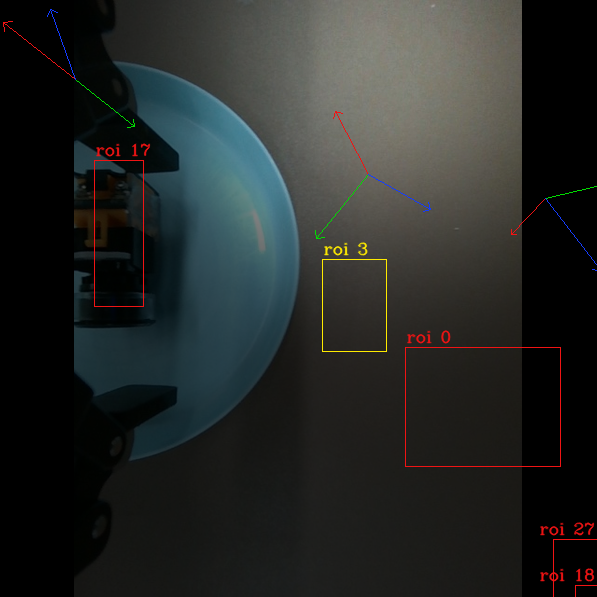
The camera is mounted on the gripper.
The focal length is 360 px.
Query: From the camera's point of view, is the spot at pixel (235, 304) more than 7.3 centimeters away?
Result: Yes
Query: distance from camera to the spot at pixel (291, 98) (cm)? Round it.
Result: 19 centimeters
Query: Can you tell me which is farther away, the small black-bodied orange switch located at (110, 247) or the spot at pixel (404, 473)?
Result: The spot at pixel (404, 473)
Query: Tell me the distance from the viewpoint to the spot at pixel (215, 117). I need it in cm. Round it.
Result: 17 centimeters
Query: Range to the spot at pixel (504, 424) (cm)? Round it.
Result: 19 centimeters
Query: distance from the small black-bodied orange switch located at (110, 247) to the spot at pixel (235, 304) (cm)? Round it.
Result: 6 centimeters
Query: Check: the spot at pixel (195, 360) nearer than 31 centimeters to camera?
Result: Yes
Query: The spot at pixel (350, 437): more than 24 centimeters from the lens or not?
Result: No
